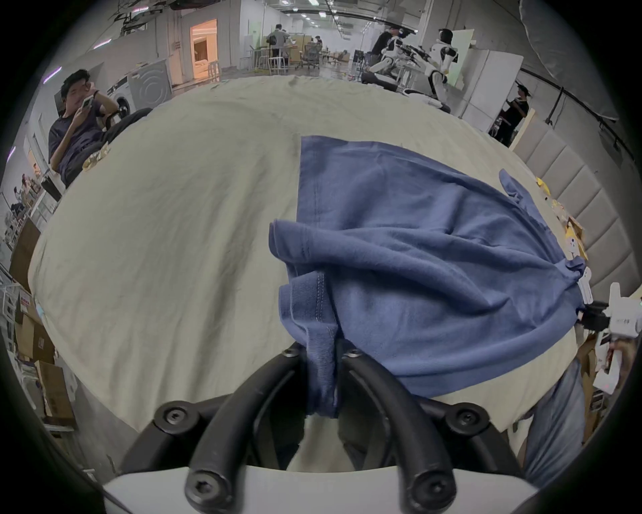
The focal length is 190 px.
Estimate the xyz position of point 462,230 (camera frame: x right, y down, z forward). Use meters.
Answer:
(0.166, -0.033, 0.183)

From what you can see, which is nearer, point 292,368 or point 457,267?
point 292,368

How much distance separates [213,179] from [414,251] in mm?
225

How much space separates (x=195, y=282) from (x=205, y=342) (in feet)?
0.160

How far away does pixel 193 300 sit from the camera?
0.124 meters

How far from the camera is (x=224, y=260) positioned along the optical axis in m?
0.142

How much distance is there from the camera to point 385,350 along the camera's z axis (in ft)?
0.409

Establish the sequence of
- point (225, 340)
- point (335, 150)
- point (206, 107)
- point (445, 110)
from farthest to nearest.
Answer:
point (445, 110)
point (206, 107)
point (335, 150)
point (225, 340)

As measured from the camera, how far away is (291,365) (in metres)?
0.077

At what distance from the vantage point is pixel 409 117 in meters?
0.389

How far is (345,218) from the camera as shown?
6.68 inches

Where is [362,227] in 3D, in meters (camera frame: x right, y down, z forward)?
(0.037, -0.027, 0.167)

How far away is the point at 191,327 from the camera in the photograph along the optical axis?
0.377ft

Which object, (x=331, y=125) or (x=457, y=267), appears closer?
(x=457, y=267)

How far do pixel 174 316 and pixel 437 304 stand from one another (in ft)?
0.706

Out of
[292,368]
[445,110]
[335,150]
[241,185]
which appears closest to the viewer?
[292,368]

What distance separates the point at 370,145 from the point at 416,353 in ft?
0.831

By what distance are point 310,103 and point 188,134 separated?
267mm

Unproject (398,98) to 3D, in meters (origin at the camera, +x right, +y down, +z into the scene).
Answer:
(0.312, -0.642, 0.550)

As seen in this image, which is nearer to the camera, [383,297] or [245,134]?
[383,297]

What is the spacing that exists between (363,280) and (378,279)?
12mm

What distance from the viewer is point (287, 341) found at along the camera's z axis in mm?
125

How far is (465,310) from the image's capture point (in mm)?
142
